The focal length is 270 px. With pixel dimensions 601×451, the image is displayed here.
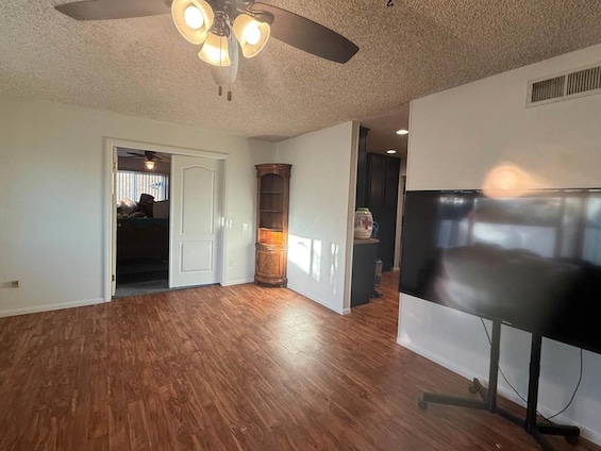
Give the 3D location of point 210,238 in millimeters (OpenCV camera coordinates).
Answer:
(-1481, 203, 4313)

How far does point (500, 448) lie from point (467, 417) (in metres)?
0.23

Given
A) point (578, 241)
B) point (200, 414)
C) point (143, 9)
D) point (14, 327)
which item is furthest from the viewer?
point (14, 327)

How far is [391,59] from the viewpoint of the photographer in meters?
1.88

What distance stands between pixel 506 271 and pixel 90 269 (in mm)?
4198

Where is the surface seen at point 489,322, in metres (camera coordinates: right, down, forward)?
(1.46, 0.74, 2.20)

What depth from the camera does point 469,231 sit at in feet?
5.92

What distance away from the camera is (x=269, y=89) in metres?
2.42

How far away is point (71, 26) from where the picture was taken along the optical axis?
1.55m

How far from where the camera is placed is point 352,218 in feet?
11.3

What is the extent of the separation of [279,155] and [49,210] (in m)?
3.19

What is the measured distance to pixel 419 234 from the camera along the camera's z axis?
206 centimetres

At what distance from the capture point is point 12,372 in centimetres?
199

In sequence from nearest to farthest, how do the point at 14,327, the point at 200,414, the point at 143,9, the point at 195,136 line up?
the point at 143,9 → the point at 200,414 → the point at 14,327 → the point at 195,136

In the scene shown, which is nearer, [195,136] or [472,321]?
[472,321]

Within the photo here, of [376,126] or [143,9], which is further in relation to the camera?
[376,126]

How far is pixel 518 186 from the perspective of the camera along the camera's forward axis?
2.01m

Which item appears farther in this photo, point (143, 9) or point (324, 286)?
point (324, 286)

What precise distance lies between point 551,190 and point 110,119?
4.28m

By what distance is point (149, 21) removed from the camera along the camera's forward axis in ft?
4.94

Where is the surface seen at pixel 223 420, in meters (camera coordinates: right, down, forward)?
(-0.49, 1.21, 1.72)

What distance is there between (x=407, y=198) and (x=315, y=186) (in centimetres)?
188

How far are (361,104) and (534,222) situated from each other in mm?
1837
